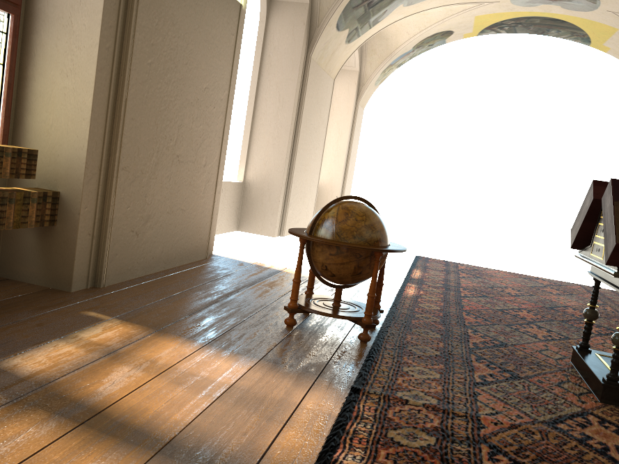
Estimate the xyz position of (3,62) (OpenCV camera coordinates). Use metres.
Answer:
(-3.08, -1.71, 6.15)

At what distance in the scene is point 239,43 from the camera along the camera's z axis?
991 cm

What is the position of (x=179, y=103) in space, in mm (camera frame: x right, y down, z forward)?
(-1680, -1670, 7984)

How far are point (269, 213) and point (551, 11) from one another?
1150 centimetres

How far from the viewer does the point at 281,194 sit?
46.2 ft

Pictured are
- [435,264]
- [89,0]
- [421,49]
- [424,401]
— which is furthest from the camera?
[421,49]

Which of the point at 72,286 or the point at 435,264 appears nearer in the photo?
the point at 72,286

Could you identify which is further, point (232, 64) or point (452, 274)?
point (452, 274)

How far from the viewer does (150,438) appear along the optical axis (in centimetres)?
349

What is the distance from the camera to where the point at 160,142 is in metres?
7.64

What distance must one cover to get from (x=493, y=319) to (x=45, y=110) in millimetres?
6101

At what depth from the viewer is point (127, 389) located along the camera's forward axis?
13.6 ft

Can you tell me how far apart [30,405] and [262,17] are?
1164cm

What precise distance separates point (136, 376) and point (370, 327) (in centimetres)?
260

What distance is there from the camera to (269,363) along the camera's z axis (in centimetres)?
515

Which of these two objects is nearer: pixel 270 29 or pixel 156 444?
pixel 156 444

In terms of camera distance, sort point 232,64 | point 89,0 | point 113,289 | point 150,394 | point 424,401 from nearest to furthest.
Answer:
point 150,394, point 424,401, point 89,0, point 113,289, point 232,64

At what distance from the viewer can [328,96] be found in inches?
661

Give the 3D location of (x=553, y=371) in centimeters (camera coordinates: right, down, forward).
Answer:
(243, 139, 619)

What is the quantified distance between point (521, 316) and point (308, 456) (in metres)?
6.10

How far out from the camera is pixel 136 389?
4.17m

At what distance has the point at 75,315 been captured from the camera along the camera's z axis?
5.63m

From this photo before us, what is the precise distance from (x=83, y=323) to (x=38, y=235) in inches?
61.7
